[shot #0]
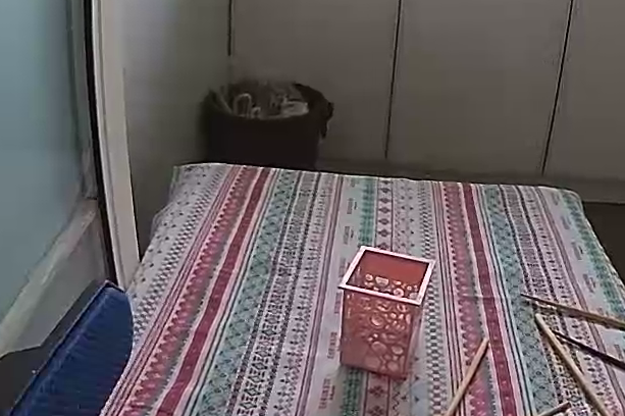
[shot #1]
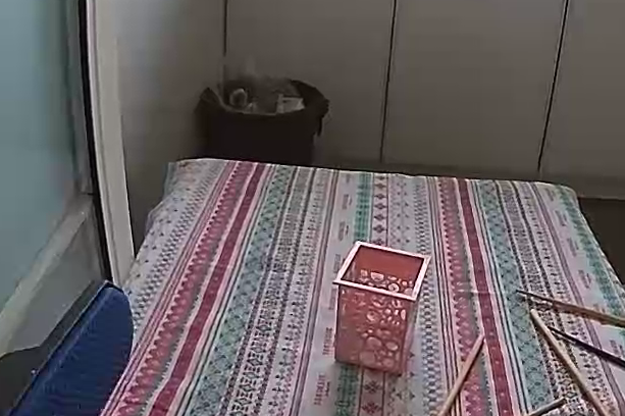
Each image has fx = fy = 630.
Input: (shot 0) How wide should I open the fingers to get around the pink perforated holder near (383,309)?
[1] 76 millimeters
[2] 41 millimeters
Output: 1
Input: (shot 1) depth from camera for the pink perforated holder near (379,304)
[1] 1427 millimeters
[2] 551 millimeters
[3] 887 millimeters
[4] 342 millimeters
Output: 2
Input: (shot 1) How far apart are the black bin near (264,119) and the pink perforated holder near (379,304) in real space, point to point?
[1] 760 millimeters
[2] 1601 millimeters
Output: 1
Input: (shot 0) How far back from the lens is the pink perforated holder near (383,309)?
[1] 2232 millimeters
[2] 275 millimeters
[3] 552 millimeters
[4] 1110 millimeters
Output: 3
